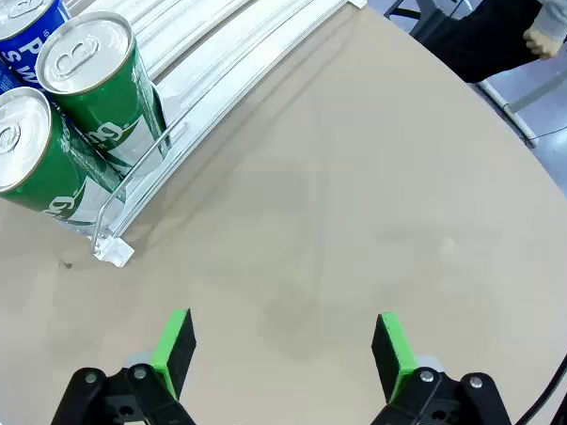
Input: Check: the spot at pixel (219, 351) nearer than 46 centimeters to camera? (yes/no)
Output: yes
Input: what's the gap in depth from the green cans @ (101, 86) to the spot at pixel (75, 124)
Use a full sentence.
Output: Taking the green cans @ (101, 86) as the reference, the spot at pixel (75, 124) is farther away by 2.6 centimeters.
Input: distance camera the spot at pixel (266, 299)
Use a full sentence.
Output: The depth at the spot at pixel (266, 299) is 26.0 centimeters.
